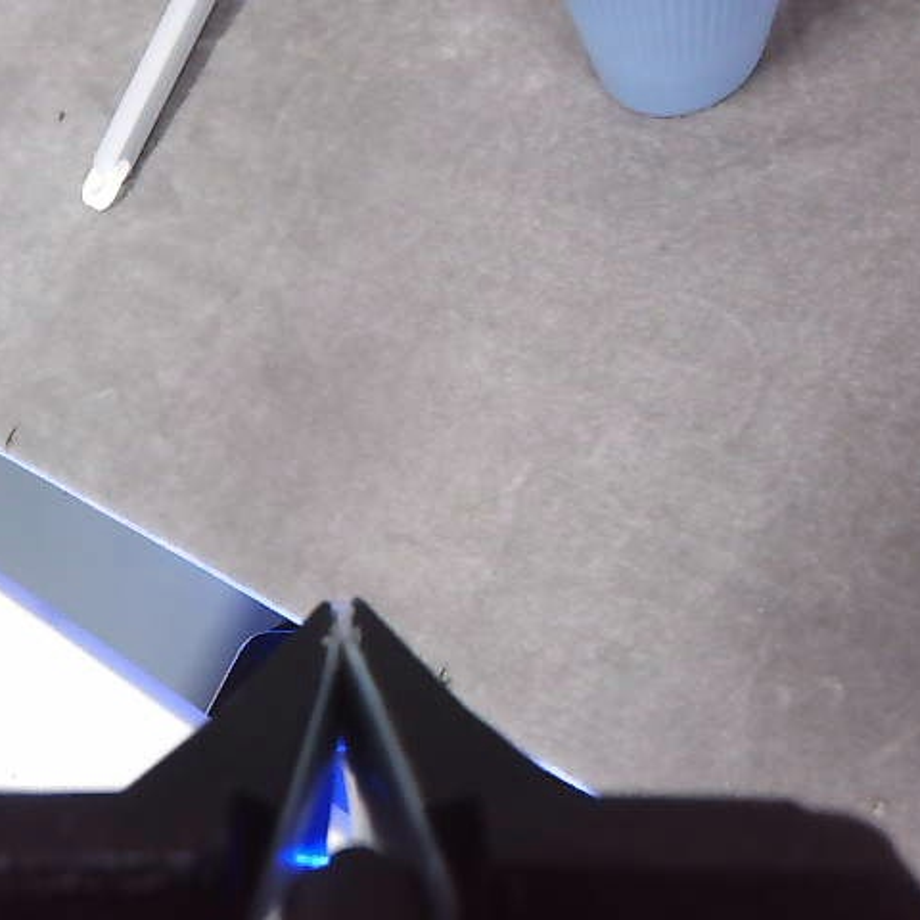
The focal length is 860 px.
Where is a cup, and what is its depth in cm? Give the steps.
Position in the image: (666, 56)
Opposite edges: (591, 58), (759, 58)
Size in the image = 759 - 591 = 168 px
Real size: about 5.3 cm
Distance from the camera = focal length * real size / size in the image = 860 * 5.3 / 168 = 27.1 cm
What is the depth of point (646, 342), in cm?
28.9
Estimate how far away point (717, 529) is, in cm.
26.9
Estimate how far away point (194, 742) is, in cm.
7.9
